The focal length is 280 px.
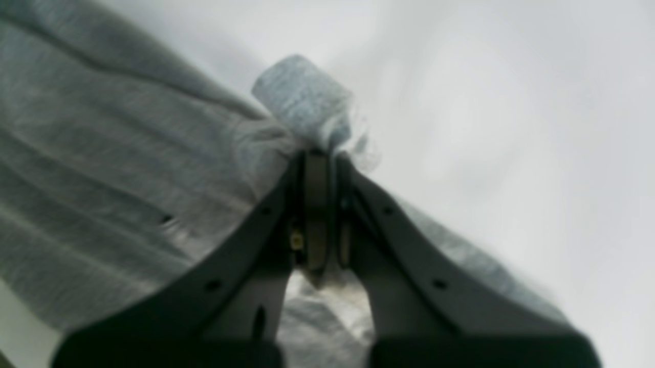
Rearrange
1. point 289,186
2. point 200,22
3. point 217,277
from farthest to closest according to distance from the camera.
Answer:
point 200,22 → point 289,186 → point 217,277

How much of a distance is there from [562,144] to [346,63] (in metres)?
0.202

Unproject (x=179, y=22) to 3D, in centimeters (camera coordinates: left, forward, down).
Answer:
(11.2, 21.0, -12.2)

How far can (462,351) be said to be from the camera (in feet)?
0.126

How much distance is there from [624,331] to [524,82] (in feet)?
0.760

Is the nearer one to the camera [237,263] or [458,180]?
[237,263]

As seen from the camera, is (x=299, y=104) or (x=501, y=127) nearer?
(x=299, y=104)

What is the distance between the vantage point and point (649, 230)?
24.7 cm

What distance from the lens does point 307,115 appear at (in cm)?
11.6

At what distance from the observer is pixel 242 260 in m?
0.065

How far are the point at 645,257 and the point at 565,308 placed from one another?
95mm

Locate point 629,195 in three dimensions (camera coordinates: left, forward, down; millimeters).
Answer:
(-271, 248, 10)

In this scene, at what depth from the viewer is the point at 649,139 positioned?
0.254 metres

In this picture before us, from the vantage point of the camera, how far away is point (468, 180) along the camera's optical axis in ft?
0.751

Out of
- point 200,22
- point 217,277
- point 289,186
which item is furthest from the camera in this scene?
point 200,22

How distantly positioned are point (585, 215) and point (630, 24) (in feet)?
0.635

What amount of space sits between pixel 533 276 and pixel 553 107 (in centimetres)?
14.8

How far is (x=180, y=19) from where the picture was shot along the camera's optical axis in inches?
8.27

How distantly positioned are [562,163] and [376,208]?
0.815ft

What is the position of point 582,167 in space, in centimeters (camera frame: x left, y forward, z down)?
(-22.5, 24.5, -1.5)

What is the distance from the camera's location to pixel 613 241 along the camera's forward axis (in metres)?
0.242

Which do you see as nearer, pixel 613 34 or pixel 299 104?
pixel 299 104

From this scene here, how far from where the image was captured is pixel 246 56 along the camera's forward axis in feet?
0.702
